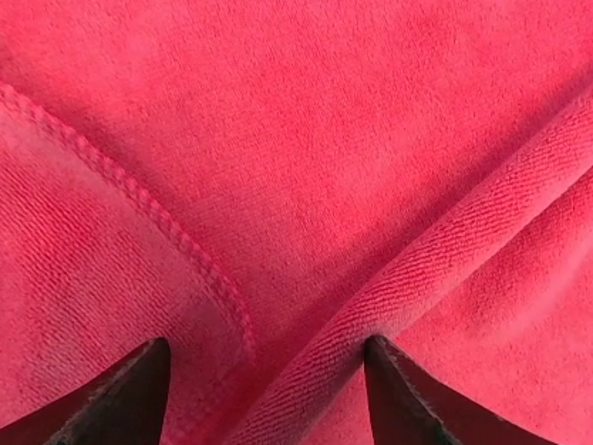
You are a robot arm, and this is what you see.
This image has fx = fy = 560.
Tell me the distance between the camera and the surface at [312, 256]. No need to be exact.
16 centimetres
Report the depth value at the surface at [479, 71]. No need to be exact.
16 centimetres
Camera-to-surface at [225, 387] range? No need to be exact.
16 centimetres
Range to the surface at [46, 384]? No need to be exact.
15 centimetres
